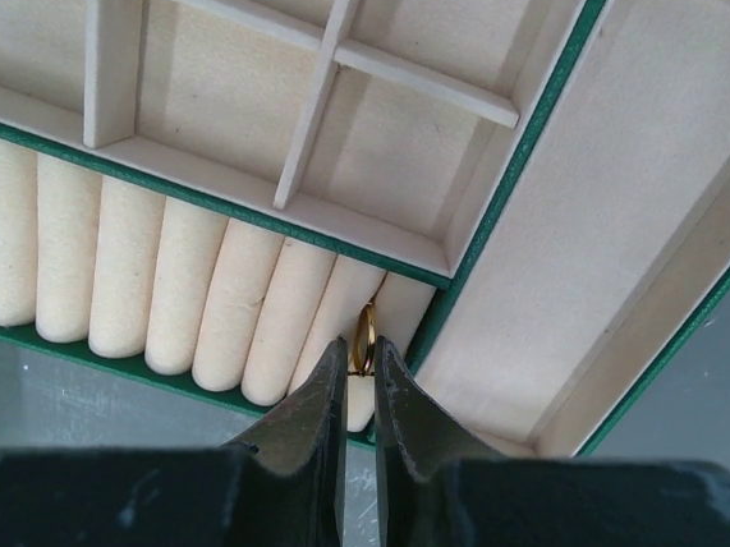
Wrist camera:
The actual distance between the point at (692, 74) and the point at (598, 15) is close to 3.8 cm.
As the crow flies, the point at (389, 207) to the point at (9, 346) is 15.1 cm.
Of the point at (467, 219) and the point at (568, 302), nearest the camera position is the point at (467, 219).
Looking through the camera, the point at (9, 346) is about 18.5 cm away.
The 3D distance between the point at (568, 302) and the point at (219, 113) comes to 11.5 cm.
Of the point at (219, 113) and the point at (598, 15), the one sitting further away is the point at (219, 113).
